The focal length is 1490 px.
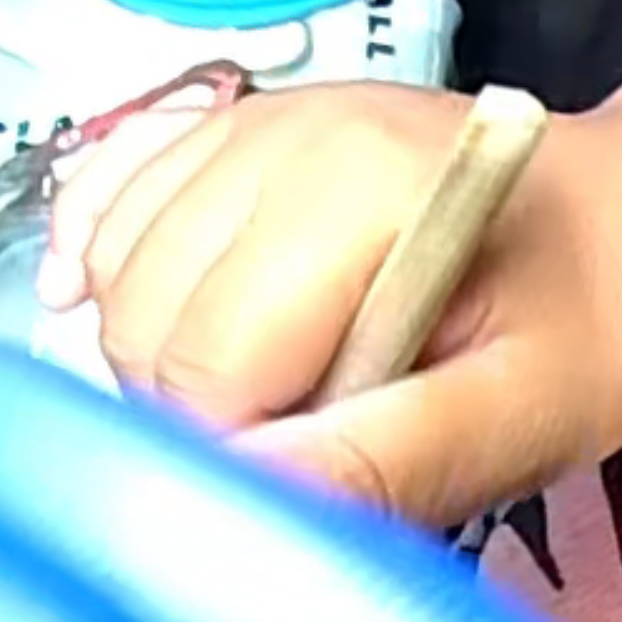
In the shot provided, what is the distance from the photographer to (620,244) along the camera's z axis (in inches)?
9.38

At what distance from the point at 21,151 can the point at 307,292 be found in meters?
0.312

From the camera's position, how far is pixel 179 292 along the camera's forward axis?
0.235 metres

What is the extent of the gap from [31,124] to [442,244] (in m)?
0.338

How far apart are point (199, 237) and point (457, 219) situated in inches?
1.90

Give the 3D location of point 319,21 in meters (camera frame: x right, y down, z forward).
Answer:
(0.003, -0.103, 0.525)

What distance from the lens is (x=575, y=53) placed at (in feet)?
2.041

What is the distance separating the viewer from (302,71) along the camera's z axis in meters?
0.522

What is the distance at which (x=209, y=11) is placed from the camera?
20.33 inches

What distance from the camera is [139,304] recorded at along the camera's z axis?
0.243m

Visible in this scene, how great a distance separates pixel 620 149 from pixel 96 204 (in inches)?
3.90

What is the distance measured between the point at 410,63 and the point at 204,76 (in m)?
0.075

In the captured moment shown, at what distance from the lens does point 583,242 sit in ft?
0.773

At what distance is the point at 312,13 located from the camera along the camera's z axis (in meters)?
0.520

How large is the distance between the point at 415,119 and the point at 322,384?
4.4 centimetres

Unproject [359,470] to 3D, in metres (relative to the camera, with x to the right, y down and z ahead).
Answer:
(0.007, 0.023, 0.217)

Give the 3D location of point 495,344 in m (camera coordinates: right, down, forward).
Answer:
(0.029, 0.005, 0.231)

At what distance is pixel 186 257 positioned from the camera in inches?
9.36
